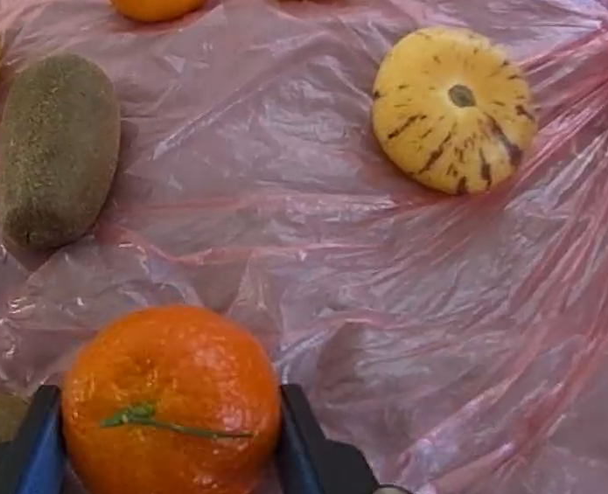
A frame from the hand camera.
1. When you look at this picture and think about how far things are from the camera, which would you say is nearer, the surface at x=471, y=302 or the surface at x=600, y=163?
the surface at x=471, y=302
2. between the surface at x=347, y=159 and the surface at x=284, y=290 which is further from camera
the surface at x=347, y=159
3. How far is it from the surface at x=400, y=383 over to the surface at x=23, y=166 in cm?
12.2 cm
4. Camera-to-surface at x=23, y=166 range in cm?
14.3 cm
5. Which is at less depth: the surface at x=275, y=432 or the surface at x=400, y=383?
the surface at x=275, y=432
